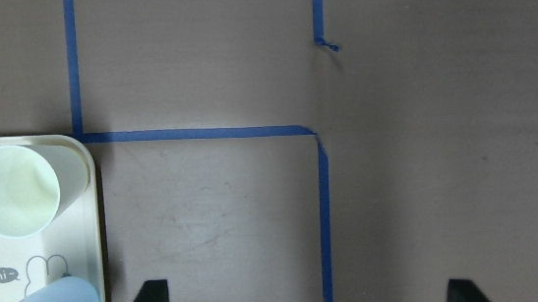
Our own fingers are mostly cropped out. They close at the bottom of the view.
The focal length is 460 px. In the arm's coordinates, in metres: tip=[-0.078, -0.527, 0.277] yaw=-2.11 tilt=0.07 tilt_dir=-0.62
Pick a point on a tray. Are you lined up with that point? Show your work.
Tray: pixel (2, 270)
Where the gripper would land: (290, 169)
Gap right in the image ≈ -0.295 m
Gap up in the image ≈ -0.099 m
Image right, in the arm's axes = (cos(yaw), sin(yaw)) = (cos(-2.11), sin(-2.11)) = (-0.513, -0.858)
Image up, in the arm's axes = (-sin(yaw), cos(yaw)) = (0.858, -0.513)
Move = gap right · image right + gap up · image up = -0.295 · (-0.513, -0.858) + (-0.099) · (0.858, -0.513) = (0.066, 0.304) m
Target = tip + move = (-0.078, -0.527) + (0.066, 0.304) = (-0.012, -0.223) m
Distance to move = √(0.066² + 0.304²) = 0.311 m
Lined up (within 0.02 m)? 0.311 ≥ 0.02, so no
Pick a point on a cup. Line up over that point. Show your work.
Cup: pixel (22, 186)
Where the gripper would land: (290, 169)
Gap right in the image ≈ -0.267 m
Gap up in the image ≈ -0.012 m
Image right, in the arm's axes = (cos(yaw), sin(yaw)) = (cos(-2.11), sin(-2.11)) = (-0.513, -0.858)
Image up, in the arm's axes = (-sin(yaw), cos(yaw)) = (0.858, -0.513)
Move = gap right · image right + gap up · image up = -0.267 · (-0.513, -0.858) + (-0.012) · (0.858, -0.513) = (0.127, 0.235) m
Target = tip + move = (-0.078, -0.527) + (0.127, 0.235) = (0.049, -0.292) m
Distance to move = √(0.127² + 0.235²) = 0.267 m
Lined up to begin with (within 0.02 m)? 0.267 ≥ 0.02, so no
